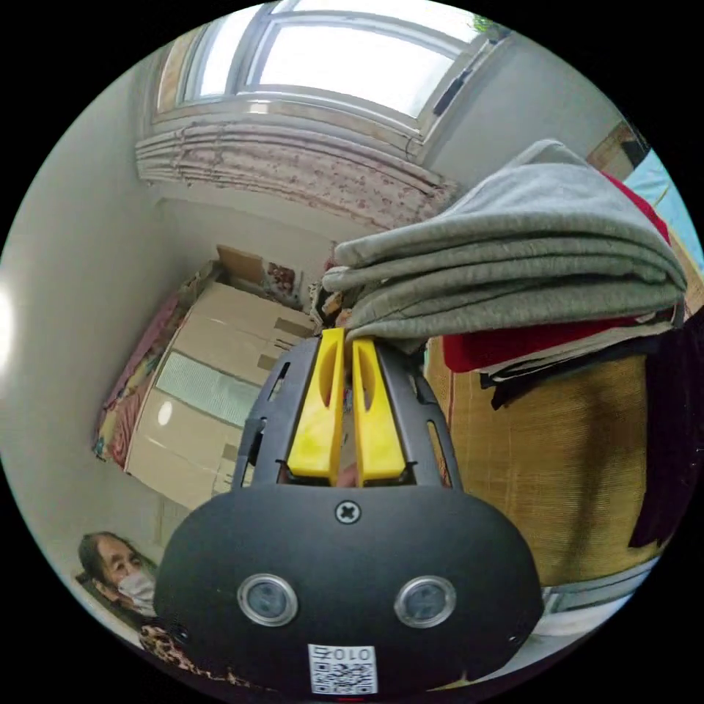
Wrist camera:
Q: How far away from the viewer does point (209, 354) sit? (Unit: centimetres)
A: 171.3 centimetres
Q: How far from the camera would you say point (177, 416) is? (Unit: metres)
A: 1.443 metres
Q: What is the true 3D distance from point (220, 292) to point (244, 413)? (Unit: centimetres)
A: 133.2 centimetres
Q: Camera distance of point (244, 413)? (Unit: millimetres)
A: 1681 millimetres
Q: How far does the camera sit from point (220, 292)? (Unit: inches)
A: 75.5 inches
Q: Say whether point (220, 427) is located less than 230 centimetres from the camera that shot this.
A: yes
